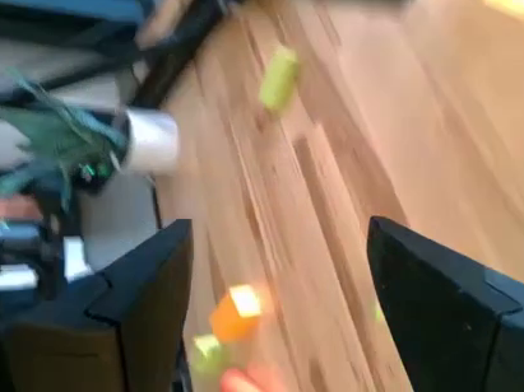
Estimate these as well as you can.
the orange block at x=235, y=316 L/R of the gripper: Left
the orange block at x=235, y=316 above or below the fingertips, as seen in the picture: Below
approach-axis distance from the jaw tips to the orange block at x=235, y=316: 0.267 meters
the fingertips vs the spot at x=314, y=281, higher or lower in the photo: Higher
